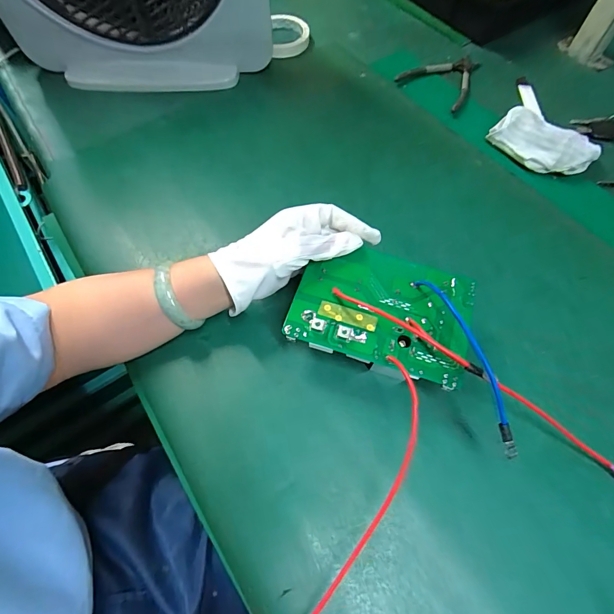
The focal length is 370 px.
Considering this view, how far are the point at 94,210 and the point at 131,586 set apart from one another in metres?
0.432

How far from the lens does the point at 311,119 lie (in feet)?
1.760

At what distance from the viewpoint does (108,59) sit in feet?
1.756

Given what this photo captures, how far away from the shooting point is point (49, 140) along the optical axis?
48.9cm

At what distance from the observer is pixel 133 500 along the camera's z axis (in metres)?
0.387

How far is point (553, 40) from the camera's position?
655mm

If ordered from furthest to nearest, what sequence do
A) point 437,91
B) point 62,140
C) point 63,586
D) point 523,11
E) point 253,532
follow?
point 523,11, point 437,91, point 62,140, point 253,532, point 63,586

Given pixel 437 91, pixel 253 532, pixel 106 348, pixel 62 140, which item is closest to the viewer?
pixel 253 532

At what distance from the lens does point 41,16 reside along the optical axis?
0.492m

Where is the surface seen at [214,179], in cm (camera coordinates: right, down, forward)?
(-12.7, -17.5, 50.4)

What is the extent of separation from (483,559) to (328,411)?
16.8 centimetres

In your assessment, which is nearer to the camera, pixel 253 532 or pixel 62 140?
pixel 253 532

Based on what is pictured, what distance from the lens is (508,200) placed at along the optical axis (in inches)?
18.30

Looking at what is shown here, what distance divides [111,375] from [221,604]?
50.1 cm

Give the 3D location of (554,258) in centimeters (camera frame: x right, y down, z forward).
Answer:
(28.7, -5.6, 42.5)

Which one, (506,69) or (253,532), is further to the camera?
(506,69)

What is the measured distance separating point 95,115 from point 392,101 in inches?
16.92

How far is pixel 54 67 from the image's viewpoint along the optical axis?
21.76 inches

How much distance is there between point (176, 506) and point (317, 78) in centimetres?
62.3

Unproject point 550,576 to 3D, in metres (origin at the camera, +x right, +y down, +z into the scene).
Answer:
(0.192, 0.212, 0.289)

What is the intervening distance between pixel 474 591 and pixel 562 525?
0.309ft

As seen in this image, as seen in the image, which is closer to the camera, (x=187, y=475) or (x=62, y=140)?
(x=187, y=475)

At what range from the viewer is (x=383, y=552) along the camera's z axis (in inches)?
11.66
